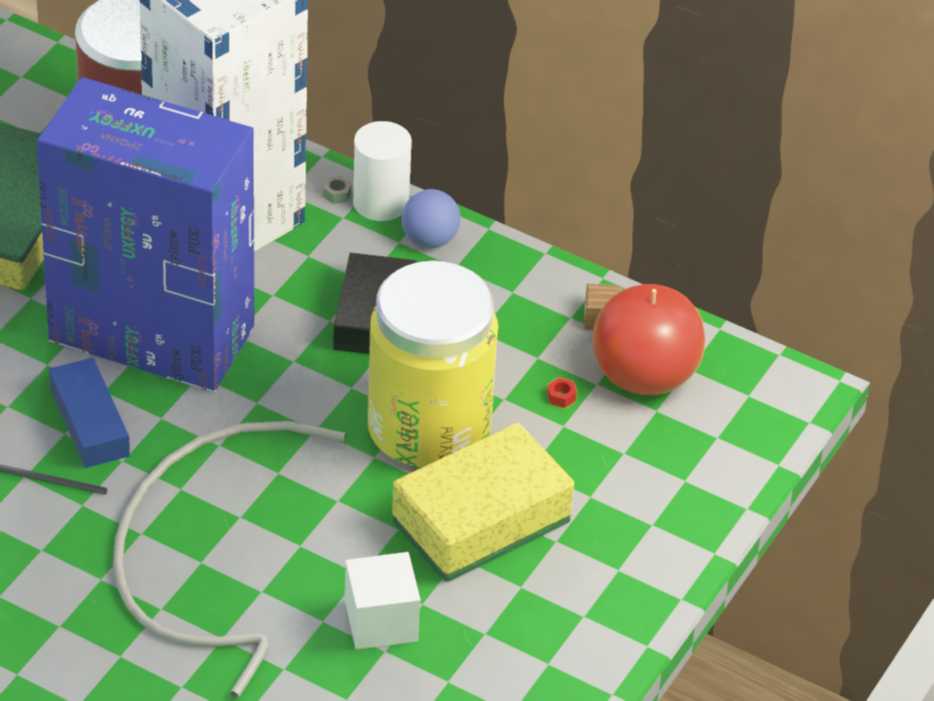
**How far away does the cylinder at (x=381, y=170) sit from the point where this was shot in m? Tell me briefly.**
The cylinder at (x=381, y=170) sits about 2.26 m away.

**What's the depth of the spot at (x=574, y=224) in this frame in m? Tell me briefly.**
Estimated at 2.79 m.

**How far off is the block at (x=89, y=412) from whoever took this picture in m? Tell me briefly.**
The block at (x=89, y=412) sits about 2.14 m away.

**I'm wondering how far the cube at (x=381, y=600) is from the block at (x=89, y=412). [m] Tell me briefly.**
It comes to 0.24 m.

